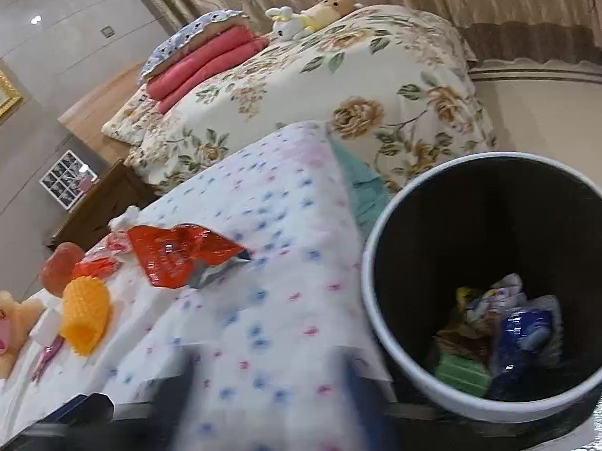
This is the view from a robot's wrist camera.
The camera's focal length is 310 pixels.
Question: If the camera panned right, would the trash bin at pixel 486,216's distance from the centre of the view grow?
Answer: no

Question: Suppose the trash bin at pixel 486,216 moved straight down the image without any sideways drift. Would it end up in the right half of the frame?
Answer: yes

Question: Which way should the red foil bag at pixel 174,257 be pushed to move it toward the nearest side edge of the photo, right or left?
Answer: left

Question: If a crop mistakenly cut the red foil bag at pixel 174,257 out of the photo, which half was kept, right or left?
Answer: right

